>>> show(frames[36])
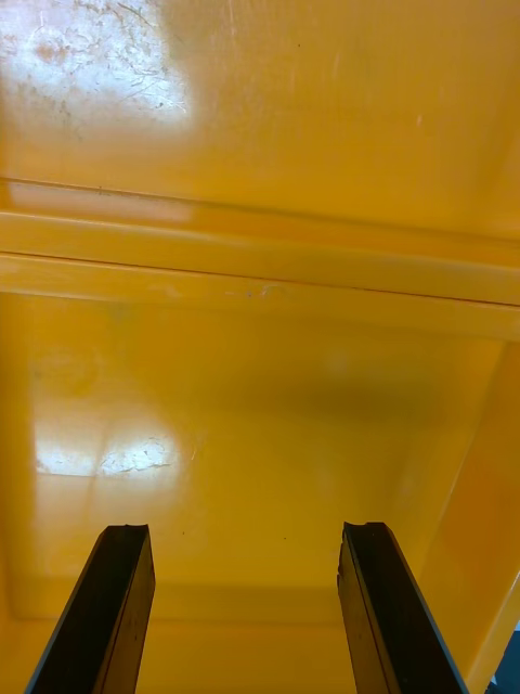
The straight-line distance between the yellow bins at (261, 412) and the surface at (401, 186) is 5.8 in.
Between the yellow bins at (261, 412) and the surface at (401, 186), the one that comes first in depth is the surface at (401, 186).
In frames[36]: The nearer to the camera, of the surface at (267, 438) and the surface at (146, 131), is the surface at (146, 131).
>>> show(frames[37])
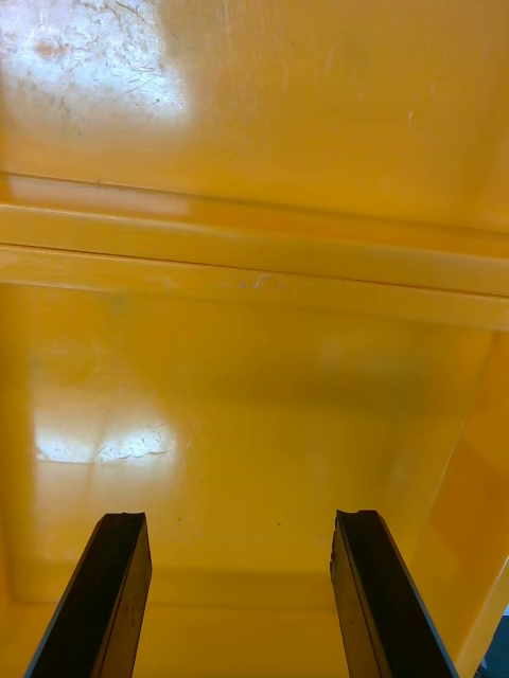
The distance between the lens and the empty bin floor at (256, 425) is 10.4 in.
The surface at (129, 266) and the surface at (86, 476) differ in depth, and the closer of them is the surface at (129, 266).
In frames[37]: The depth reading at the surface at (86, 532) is 11.4 in.
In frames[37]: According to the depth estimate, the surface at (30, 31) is 7.2 in from the camera.
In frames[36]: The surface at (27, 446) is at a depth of 10.1 in.
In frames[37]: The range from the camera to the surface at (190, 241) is 6.1 in.
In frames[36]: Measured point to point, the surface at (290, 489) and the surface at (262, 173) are 7.7 in apart.
